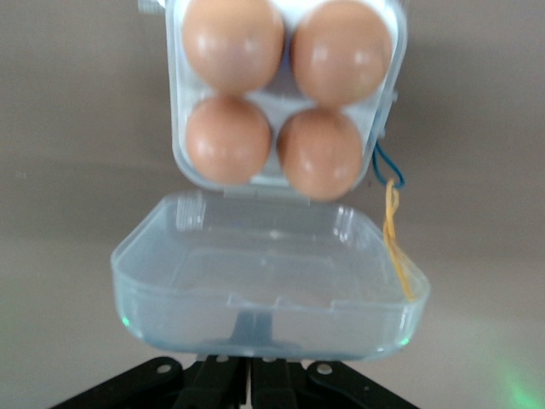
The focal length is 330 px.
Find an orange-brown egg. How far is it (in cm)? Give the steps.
Position in the image: (227, 132)
Opposite edges: (220, 182), (234, 98)
Size in pixels = √((234 - 220)² + (182 - 98)²) = 85 px
Real size ≈ 3.9 cm
Distance from the camera = focal length × real size / size in pixels = 330 × 3.9 / 85 = 15.1 cm
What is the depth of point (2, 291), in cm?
27.4
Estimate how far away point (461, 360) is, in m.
0.37
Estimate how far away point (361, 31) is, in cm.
12.6
